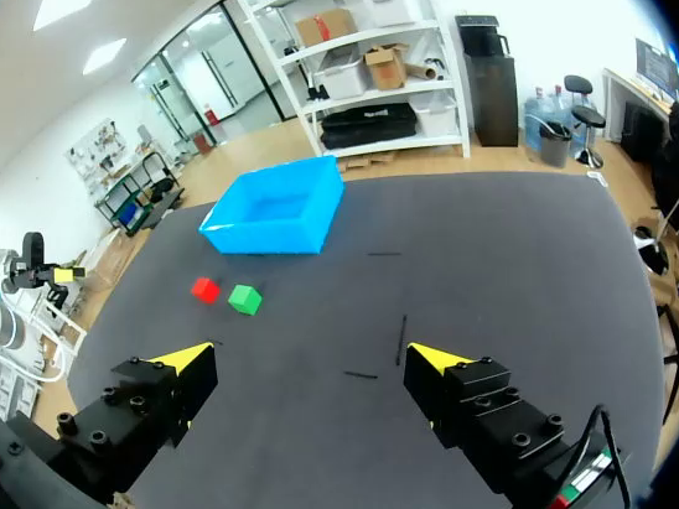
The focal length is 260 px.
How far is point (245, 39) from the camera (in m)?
2.552
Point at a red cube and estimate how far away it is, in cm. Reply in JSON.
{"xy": [205, 290], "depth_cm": 39.8}
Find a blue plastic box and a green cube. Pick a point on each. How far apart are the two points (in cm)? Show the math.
Blue plastic box: at (276, 209), depth ~ 51.2 cm
Green cube: at (247, 300), depth ~ 34.9 cm
Offset across the image ~ 15.5 cm
Depth offset = 51.2 - 34.9 = 16.3 cm
Total distance = sqrt(offset across the image**2 + depth offset**2) = sqrt(15.5**2 + 16.3**2) = 22.5 cm
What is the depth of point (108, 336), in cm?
47.4
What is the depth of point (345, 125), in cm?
175.9
